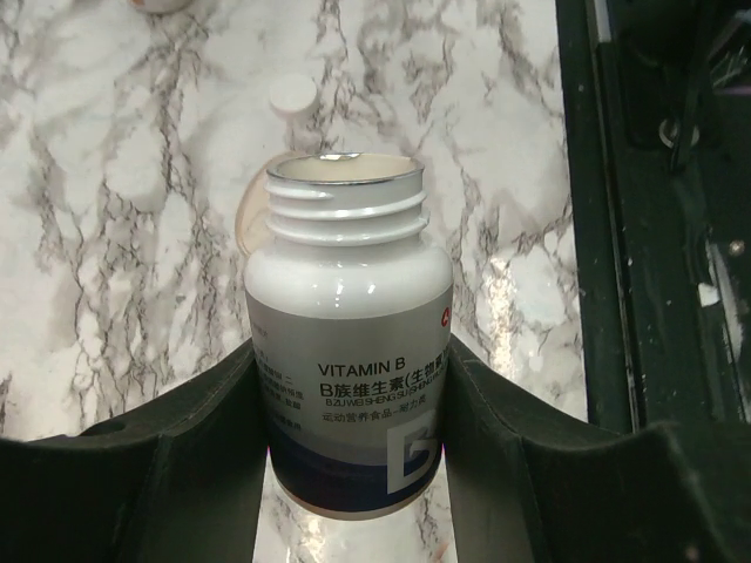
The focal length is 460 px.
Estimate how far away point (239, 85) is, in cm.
37.9
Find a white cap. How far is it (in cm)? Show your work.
Pixel: (293, 93)
Edge pixels: (269, 96), (317, 96)
Apparent size = 317 - 269 = 48 px
Actual size ≈ 3.9 cm
Distance from the camera = focal length × actual size / apparent size = 460 × 3.9 / 48 = 37.4 cm
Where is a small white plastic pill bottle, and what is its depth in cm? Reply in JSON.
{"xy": [347, 290], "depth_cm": 9.0}
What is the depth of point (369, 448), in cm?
10.4
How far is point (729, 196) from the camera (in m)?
0.338
